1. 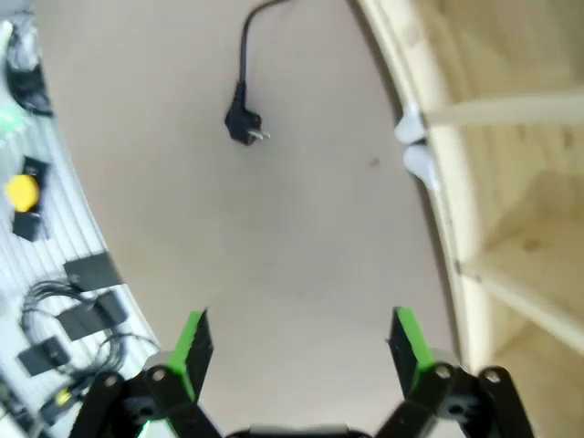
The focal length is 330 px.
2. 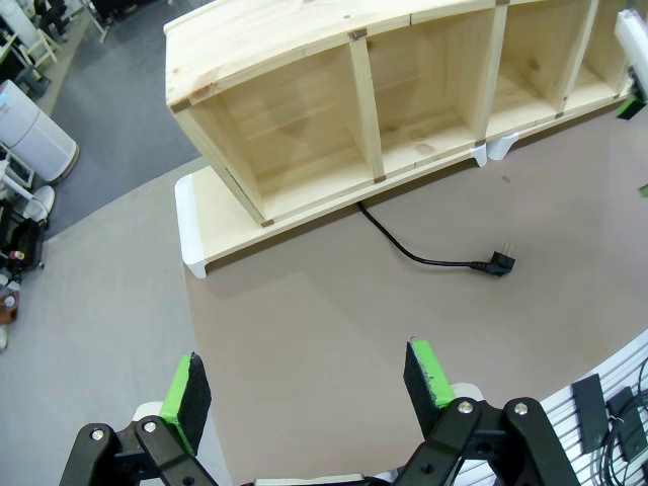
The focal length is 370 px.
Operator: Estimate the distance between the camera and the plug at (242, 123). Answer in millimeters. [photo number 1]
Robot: 347 mm
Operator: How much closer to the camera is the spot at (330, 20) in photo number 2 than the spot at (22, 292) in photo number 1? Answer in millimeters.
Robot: 154 mm
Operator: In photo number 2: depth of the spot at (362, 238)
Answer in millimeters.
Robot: 603 mm
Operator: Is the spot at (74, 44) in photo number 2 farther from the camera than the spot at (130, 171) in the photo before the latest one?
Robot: Yes
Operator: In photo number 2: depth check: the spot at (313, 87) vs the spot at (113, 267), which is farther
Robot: The spot at (113, 267)
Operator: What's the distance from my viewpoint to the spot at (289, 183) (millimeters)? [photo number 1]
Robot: 396 mm
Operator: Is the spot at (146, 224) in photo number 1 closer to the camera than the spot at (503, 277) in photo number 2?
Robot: Yes
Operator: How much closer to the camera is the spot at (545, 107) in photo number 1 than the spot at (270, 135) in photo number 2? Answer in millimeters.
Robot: 469 mm
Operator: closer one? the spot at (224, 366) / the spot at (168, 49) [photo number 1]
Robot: The spot at (168, 49)
